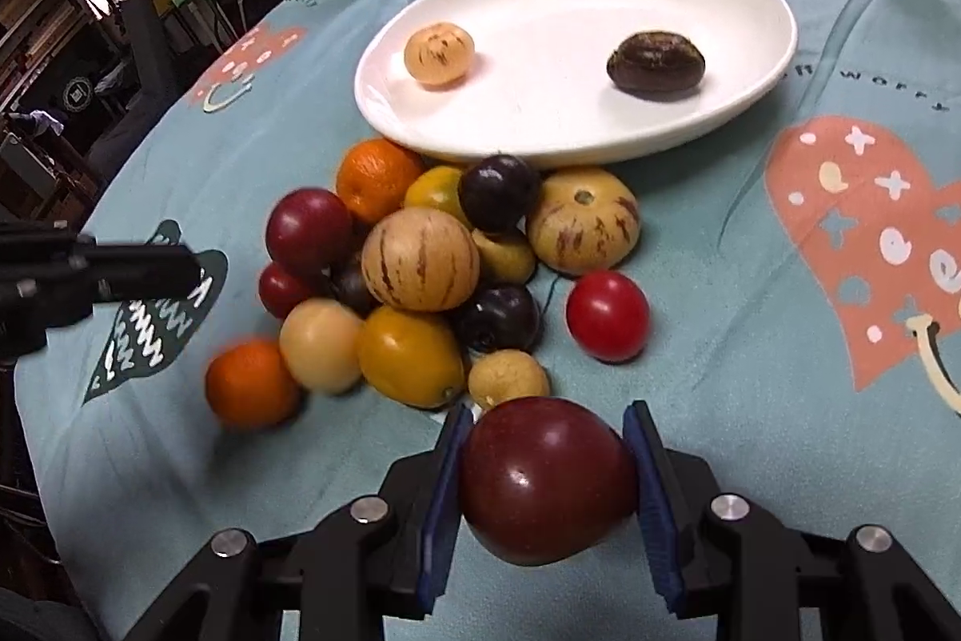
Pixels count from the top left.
If the light blue patterned cloth located at (955, 150) stays put, which way does the tan round fruit located at (422, 262) go to reach it, right or left?
A) left
B) right
B

Up or down in the image: which way must the white plate located at (547, 16) move to reach the light blue patterned cloth located at (955, 150)?
A) up
B) down
B

Along the horizontal axis of the image, is the white plate located at (547, 16) left or right of the light blue patterned cloth located at (955, 150)?
A) left
B) right
A

Estimate the width of the tan round fruit located at (422, 262): is it above 3 cm?
A) Yes
B) No
A

